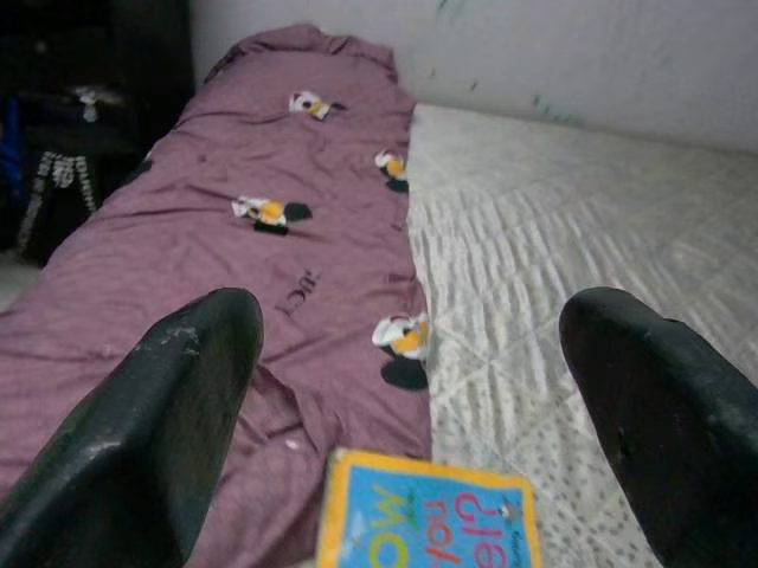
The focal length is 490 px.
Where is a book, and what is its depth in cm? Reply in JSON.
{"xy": [396, 511], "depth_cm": 40.3}
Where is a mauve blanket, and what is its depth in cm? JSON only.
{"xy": [338, 381], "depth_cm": 51.2}
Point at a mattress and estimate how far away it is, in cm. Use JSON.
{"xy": [533, 213], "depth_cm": 91.8}
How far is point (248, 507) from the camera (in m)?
0.349
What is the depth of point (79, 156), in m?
1.036
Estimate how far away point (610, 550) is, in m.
0.432
